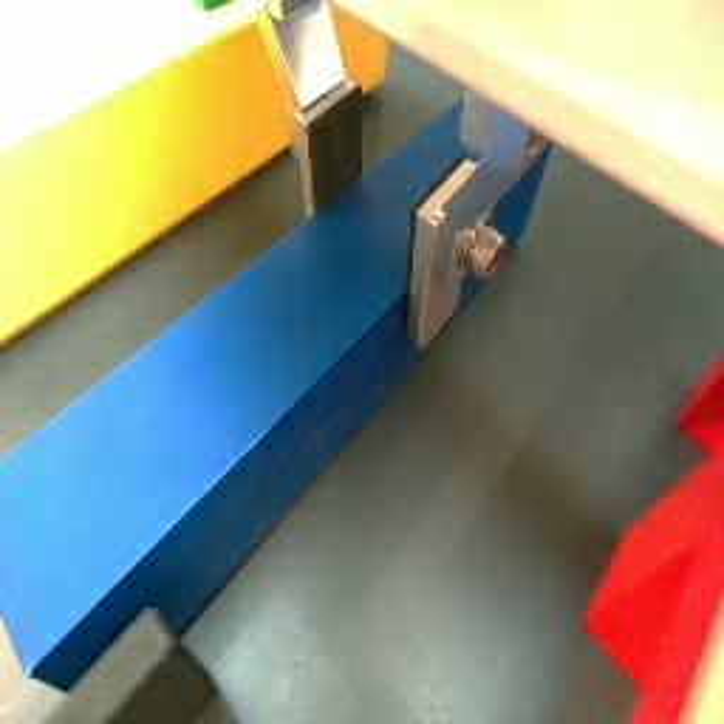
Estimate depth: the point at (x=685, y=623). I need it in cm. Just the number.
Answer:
7.2
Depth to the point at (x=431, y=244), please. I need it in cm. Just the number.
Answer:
10.7
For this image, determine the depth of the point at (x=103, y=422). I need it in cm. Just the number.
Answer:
10.0
